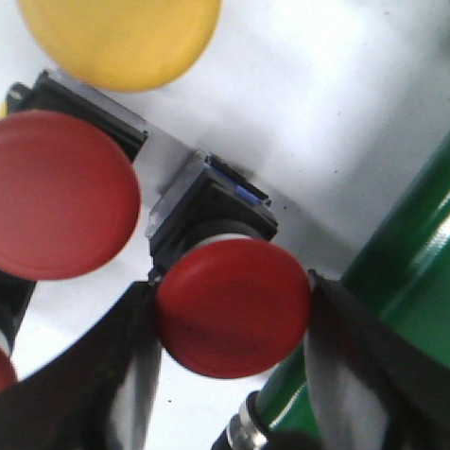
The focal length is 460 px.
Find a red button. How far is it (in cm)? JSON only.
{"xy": [233, 300], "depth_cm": 11.2}
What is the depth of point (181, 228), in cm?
14.4
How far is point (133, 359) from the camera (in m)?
0.09
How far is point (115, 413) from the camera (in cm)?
7.8
